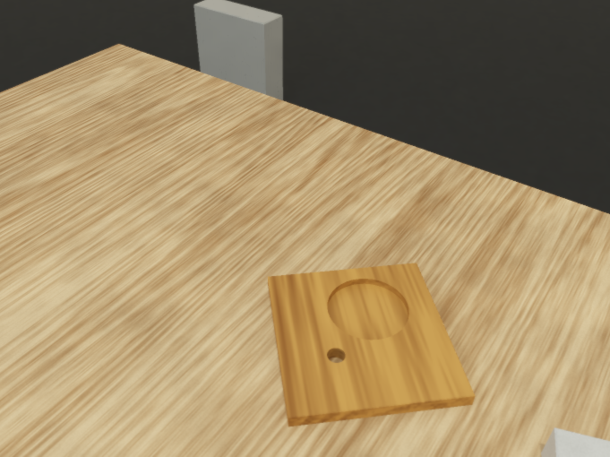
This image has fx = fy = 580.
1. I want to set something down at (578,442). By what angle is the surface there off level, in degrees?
0
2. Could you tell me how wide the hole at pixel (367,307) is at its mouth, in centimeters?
5
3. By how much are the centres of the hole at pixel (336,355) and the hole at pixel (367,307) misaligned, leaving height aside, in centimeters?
4
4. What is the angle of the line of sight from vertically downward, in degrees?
50
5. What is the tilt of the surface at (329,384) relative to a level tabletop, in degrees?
0
